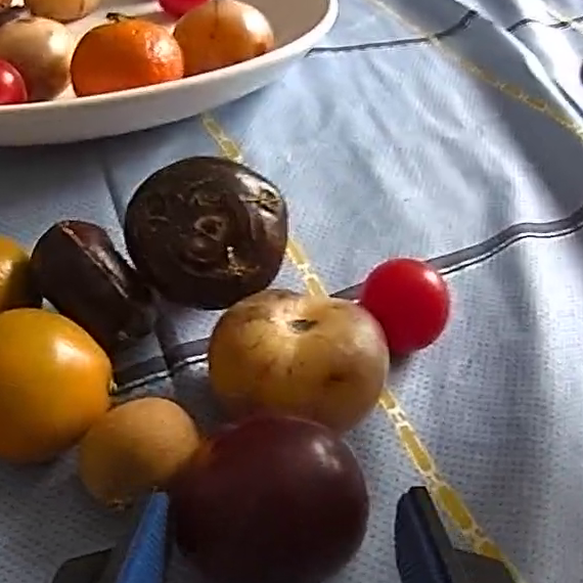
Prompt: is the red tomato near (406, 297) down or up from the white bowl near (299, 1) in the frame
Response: down

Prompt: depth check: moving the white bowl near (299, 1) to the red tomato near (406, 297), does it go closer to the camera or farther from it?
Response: closer

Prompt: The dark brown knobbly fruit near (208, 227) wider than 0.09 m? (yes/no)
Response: no

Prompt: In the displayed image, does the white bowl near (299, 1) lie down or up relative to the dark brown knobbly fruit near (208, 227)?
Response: up

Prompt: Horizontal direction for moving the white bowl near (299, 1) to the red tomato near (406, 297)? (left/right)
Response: right

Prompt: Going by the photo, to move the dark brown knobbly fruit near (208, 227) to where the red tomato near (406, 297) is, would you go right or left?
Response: right

